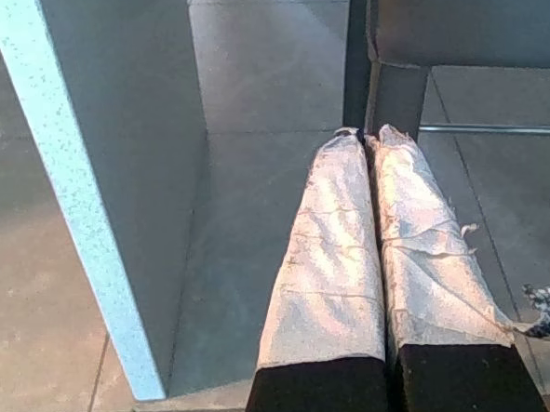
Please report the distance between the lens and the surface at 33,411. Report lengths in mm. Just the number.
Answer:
818
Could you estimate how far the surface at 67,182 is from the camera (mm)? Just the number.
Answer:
551
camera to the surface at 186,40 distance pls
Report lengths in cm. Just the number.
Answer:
104.5
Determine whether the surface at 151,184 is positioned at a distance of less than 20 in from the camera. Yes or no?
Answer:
no
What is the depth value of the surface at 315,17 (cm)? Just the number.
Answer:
158.5
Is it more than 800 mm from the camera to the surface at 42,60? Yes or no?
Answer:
no
